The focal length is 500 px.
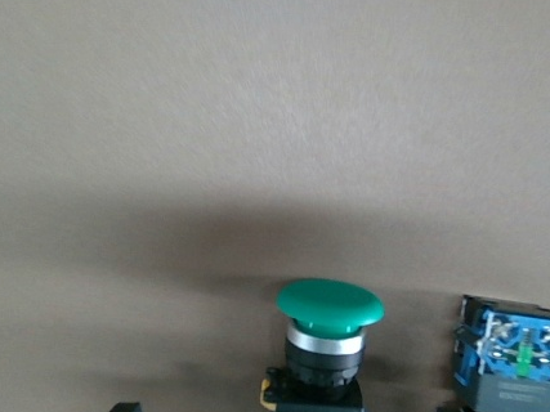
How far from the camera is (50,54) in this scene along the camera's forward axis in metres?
0.194

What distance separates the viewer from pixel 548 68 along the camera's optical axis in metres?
0.189

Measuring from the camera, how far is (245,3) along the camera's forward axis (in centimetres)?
19.0

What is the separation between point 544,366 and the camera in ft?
0.552

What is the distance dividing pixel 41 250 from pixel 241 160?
0.084 meters

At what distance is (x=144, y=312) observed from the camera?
20.0 centimetres

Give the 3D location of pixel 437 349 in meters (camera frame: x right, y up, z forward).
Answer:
(0.067, -0.060, 0.198)

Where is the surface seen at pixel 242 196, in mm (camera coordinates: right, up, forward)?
(-12, 4, 196)

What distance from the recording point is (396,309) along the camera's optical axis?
0.198 metres

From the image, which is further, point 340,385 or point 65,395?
point 65,395

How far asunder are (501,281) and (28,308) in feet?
0.618

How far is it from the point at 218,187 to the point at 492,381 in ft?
0.409

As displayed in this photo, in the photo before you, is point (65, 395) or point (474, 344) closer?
point (474, 344)

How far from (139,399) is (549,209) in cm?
18.4

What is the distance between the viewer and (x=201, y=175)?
0.195 m

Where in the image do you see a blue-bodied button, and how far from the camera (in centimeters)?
[515,365], 16.9 centimeters

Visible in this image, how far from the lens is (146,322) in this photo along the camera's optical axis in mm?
200

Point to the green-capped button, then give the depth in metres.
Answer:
(321, 388), 0.173 metres
